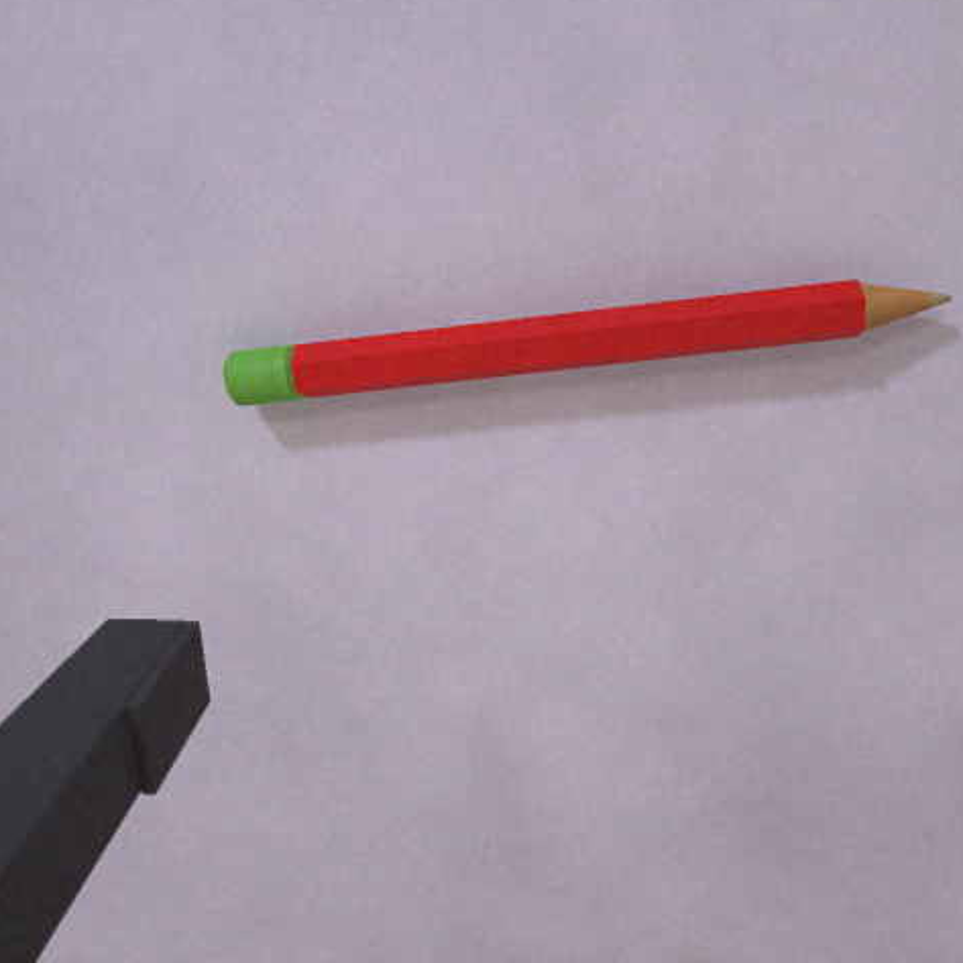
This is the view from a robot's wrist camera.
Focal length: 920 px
<question>The pencil: how far in front of the fingers, along the direction the hand points?</question>
<answer>Approximately 7.8cm.</answer>
<question>What's the straight-line gap from fingertip to the surface at <220, 64>?</question>
<answer>That's about 12.7cm.</answer>
<question>Quick one: lateral offset from the jaws to the pencil?</question>
<answer>0.6cm to the left, more or less.</answer>
<question>How far in front of the tool tip does the surface at <145, 131> sit along the approach axis, ignoring sideways offset?</question>
<answer>Something like 9.0cm.</answer>
<question>Where is the surface at <45, 365> relative to my fingertips, in my own frame?</question>
<answer>Head 10.6cm to the left, 0.8cm up and 9.2cm forward.</answer>
<question>how far left right up down to get on the surface at <145, 131></question>
<answer>The move is 8.0cm to the left and 5.1cm up.</answer>
<question>Report the pencil's offset above or below the gripper's aim line in the gripper's frame.</question>
<answer>Offset is 1.6cm up.</answer>
